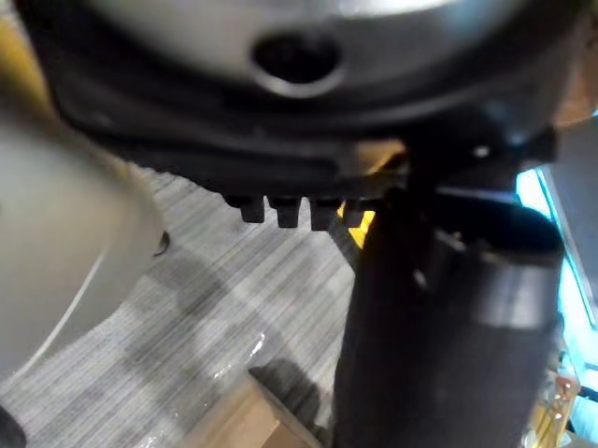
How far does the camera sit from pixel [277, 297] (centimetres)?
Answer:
74.3 centimeters
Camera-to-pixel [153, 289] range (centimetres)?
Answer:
59.7 centimeters
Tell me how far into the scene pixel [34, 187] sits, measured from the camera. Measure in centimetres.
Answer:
9.9 centimeters
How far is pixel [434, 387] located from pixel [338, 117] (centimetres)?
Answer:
5.0 centimeters
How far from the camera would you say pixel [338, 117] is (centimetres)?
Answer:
4.8 centimeters
